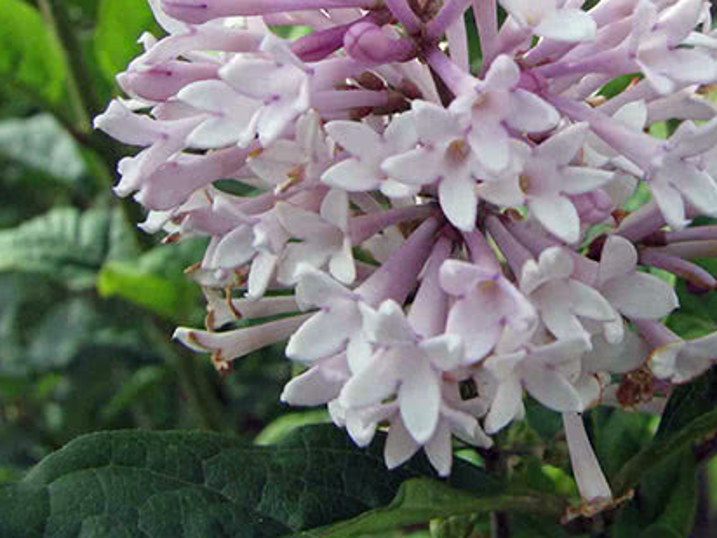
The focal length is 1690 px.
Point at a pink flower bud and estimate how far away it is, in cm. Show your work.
Position in the image: (227, 2)
Opposite edges: (160, 0), (322, 4)
Apparent span = √((322 - 160)² + (4 - 0)²) = 162 px
Physical span ≈ 1.4 cm
Depth = focal length · physical span / apparent span = 1690 · 1.4 / 162 = 14.6 cm
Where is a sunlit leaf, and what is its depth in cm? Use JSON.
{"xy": [54, 246], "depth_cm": 26.9}
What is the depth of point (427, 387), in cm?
13.5
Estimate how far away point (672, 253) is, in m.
0.153
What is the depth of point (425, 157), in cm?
13.5
